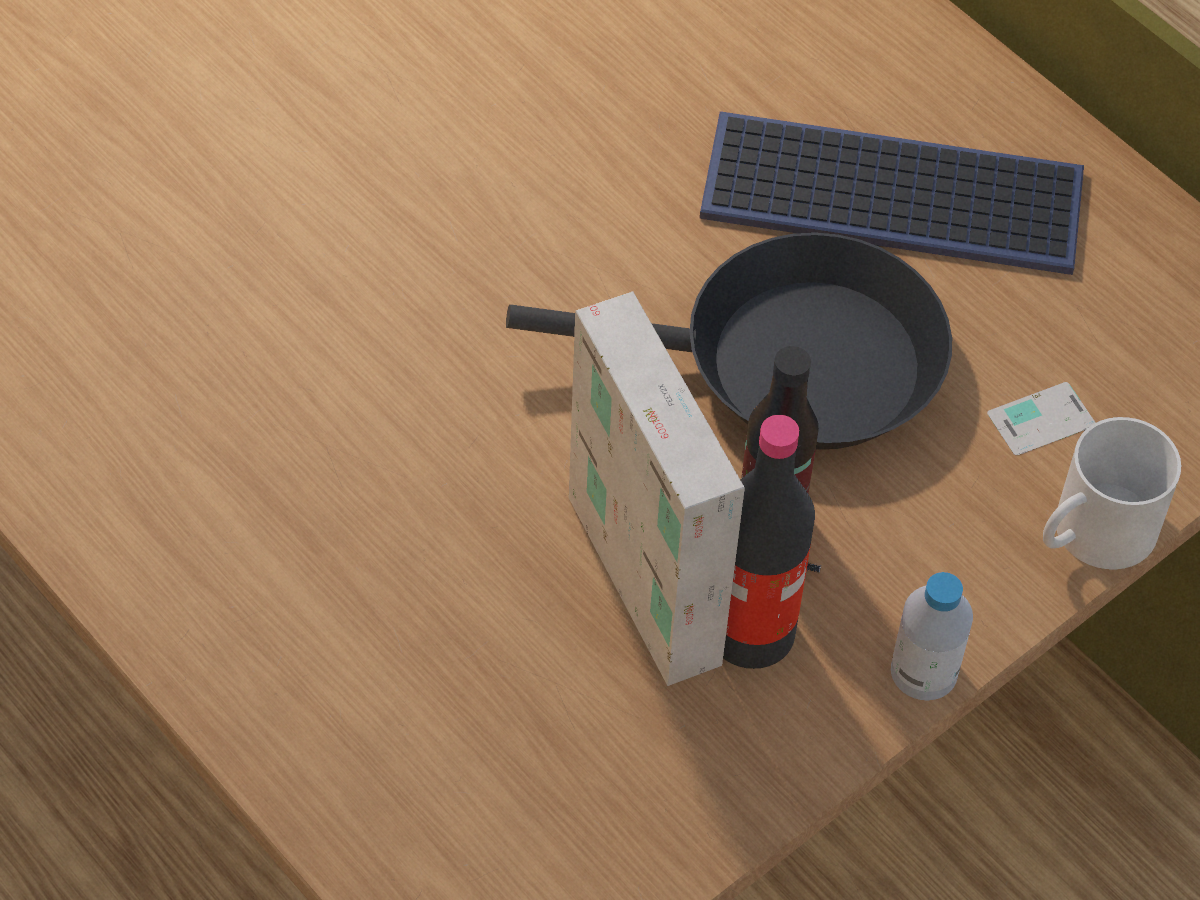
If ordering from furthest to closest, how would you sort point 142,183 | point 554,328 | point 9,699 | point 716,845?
point 9,699 > point 142,183 > point 554,328 > point 716,845

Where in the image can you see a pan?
[821,310]

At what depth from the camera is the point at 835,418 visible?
2555 mm

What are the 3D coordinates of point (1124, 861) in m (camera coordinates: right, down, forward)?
(0.609, 0.478, 3.262)

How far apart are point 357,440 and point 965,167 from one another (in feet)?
2.152

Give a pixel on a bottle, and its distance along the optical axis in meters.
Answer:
(770, 552), 2.255 meters

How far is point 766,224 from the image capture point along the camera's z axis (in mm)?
2677

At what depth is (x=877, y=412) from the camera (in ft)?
8.399

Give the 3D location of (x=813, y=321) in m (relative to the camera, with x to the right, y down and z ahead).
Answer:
(0.199, -0.120, 2.617)

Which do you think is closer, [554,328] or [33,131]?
[554,328]

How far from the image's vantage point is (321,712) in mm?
2370

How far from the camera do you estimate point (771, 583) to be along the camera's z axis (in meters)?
2.294

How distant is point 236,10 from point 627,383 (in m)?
0.807

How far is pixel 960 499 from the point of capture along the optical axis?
2513 millimetres

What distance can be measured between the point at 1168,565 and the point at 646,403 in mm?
1130

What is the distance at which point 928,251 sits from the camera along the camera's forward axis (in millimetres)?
2669

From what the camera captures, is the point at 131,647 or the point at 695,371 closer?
the point at 131,647

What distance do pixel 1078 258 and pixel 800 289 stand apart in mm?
272

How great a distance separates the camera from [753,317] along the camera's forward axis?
103.07 inches
